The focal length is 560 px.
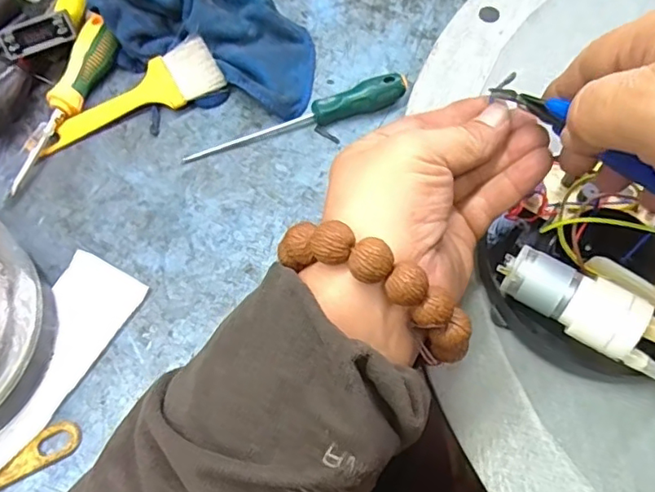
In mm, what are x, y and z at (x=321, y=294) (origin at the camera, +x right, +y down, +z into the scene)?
(-3, 21, 237)

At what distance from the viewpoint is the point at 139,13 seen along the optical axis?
0.408 metres

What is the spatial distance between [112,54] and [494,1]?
295 millimetres

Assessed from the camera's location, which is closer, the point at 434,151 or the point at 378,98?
the point at 434,151

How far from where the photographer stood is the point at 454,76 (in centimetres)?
40.5

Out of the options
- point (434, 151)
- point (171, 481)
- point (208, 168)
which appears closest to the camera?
point (171, 481)

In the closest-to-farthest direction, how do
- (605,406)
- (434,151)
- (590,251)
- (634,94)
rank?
1. (634,94)
2. (434,151)
3. (605,406)
4. (590,251)

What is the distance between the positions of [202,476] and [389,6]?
0.387 metres

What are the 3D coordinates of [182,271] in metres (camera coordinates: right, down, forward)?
(-0.094, 0.017, 0.361)

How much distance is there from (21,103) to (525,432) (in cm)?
40.0

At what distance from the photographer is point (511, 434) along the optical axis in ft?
0.995

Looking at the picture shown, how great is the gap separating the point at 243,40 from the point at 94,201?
165 millimetres

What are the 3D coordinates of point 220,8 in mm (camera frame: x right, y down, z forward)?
(-82, -182, 428)

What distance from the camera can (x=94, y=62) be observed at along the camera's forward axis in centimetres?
41.4

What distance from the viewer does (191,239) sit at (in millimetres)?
370

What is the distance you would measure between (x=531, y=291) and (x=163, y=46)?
31.7 centimetres

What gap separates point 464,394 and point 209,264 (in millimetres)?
176

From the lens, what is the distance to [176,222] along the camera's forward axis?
37.7 centimetres

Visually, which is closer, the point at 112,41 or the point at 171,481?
the point at 171,481

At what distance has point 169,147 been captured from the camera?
40.5cm

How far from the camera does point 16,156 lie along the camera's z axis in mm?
393

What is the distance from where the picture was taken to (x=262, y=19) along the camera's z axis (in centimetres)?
42.7
